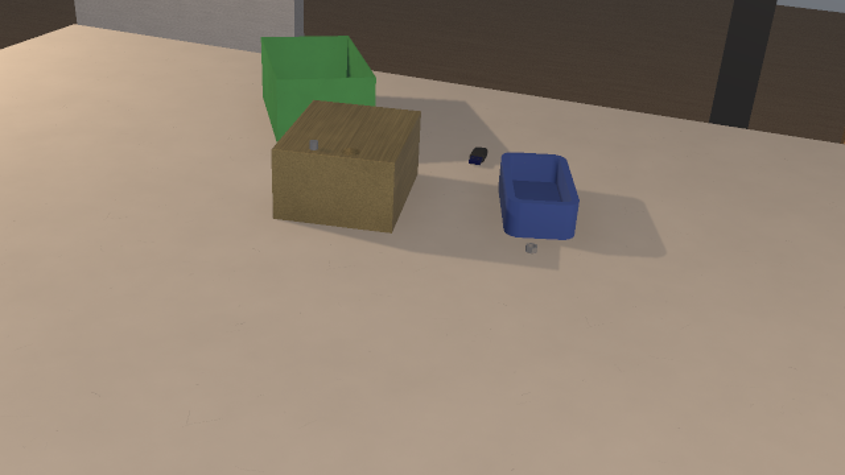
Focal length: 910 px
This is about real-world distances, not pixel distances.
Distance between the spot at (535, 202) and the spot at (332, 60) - 410 mm
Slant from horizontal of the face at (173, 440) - 0 degrees
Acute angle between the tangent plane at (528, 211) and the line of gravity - 0 degrees
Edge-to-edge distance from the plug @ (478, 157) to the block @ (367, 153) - 59 mm
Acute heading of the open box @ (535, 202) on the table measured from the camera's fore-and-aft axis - 0 degrees
